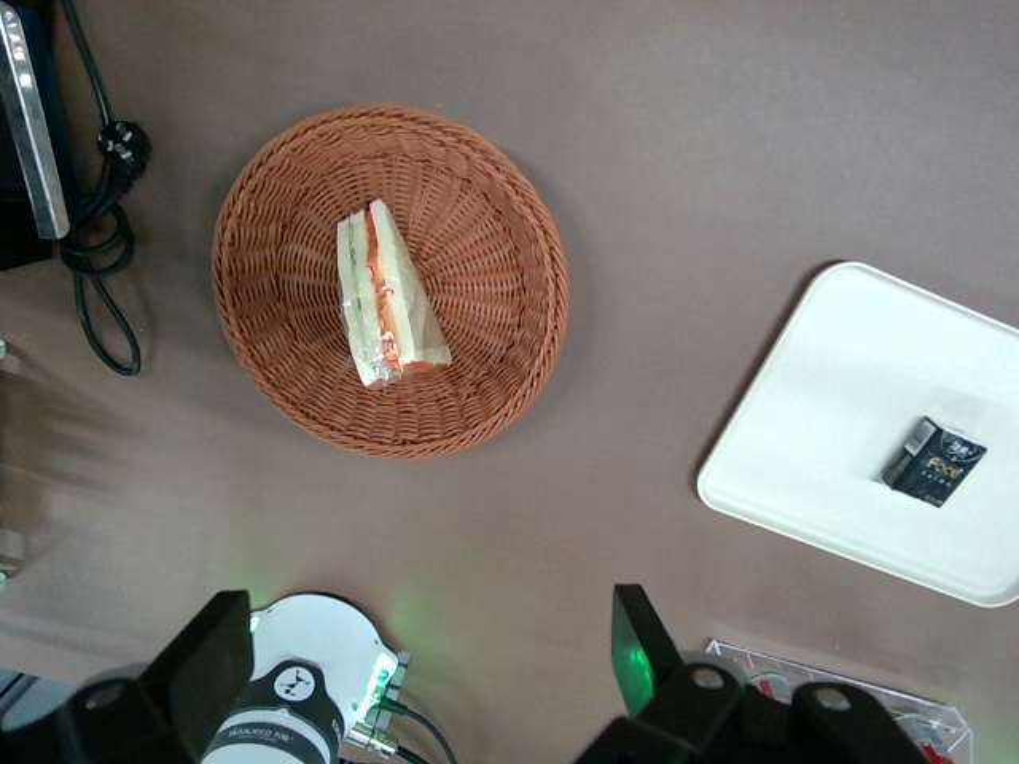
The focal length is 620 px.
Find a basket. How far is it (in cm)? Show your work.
Pixel: (475, 223)
Edges: (261, 151), (521, 411)
Span in pixels = √((521 − 261)² + (411 − 151)²) = 368 px
True span ≈ 28.9 cm
Depth = focal length × true span / span in pixels = 620 × 28.9 / 368 = 48.7 cm
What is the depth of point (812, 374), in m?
0.57
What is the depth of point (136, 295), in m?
0.57
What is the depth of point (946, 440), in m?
0.56
